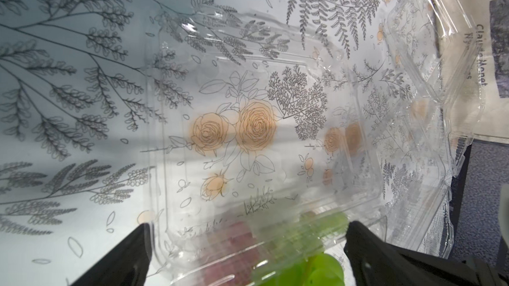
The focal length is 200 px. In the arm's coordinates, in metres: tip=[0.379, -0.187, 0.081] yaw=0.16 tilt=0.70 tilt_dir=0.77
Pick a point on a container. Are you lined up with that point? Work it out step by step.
Container: at (263, 155)
Going straight down, the gripper lands at: (200, 185)
Error right in the image ≈ 0.057 m
Error up in the image ≈ 0.013 m
Image right, in the arm's axes = (cos(yaw), sin(yaw)) = (cos(0.16), sin(0.16)) = (0.987, 0.159)
Image up, in the arm's axes = (-sin(yaw), cos(yaw)) = (-0.159, 0.987)
Move = error right * image right + error up * image up = 0.057 * (0.987, 0.159) + 0.013 * (-0.159, 0.987) = (0.054, 0.022) m
Target = tip + move = (0.379, -0.187) + (0.054, 0.022) = (0.433, -0.165) m
Length of the move = sqrt(0.054^2 + 0.022^2) = 0.058 m
Lined up (within 0.02 m)? 0.058 >= 0.02, so no
